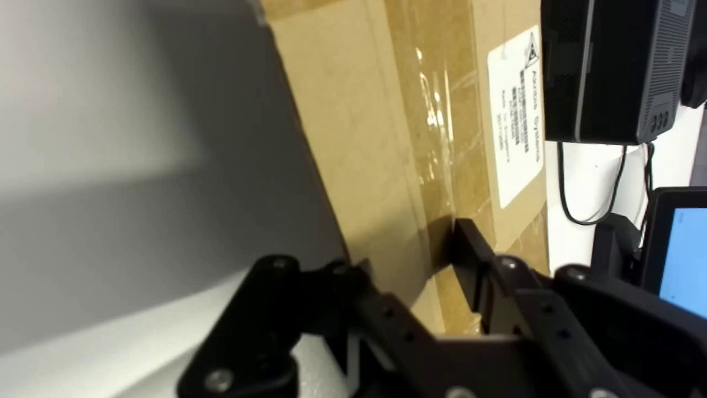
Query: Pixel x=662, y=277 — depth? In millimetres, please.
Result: 468 mm.
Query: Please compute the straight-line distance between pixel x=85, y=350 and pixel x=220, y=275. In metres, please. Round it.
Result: 0.05 m.
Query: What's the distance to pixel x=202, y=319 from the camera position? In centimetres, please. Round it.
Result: 15 cm.
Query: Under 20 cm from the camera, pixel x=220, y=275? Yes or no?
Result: Yes.
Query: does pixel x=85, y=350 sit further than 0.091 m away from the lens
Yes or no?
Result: Yes.
